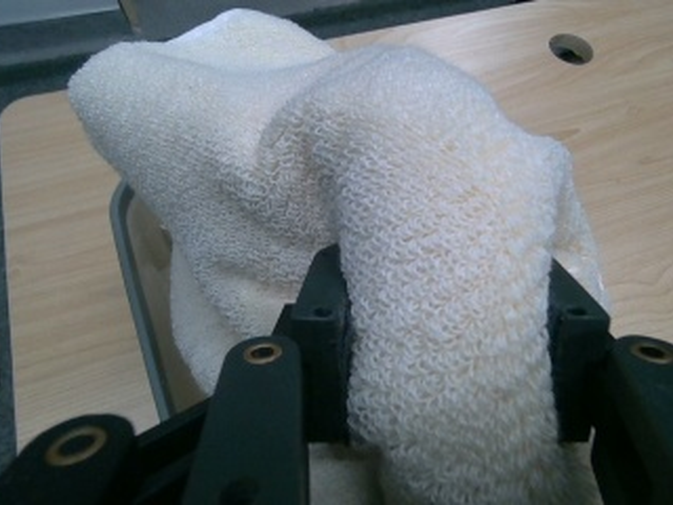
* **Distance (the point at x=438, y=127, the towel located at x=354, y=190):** 0.020 m
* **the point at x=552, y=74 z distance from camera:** 0.451 m
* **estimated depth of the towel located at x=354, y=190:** 0.088 m
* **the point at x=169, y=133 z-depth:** 0.120 m
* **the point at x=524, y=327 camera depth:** 0.073 m
